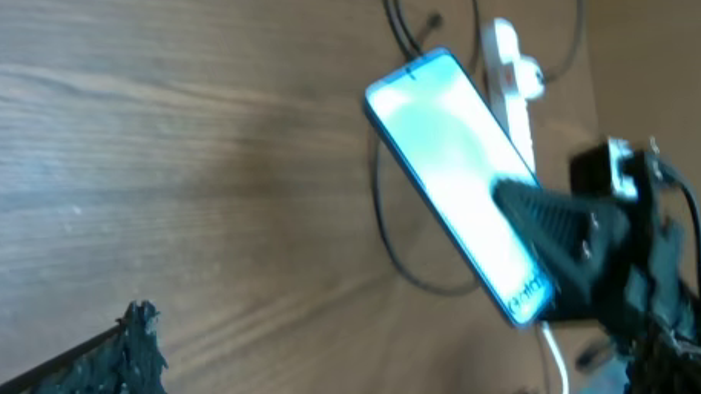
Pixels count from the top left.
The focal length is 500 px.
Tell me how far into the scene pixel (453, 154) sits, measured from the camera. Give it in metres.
0.28 metres.
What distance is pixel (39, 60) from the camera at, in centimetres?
31 centimetres.
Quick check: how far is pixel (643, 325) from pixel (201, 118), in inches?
13 inches.
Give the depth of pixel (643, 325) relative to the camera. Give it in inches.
10 inches.
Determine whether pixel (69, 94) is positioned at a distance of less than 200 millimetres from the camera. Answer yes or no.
No.
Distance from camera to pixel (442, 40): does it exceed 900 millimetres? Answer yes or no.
No.
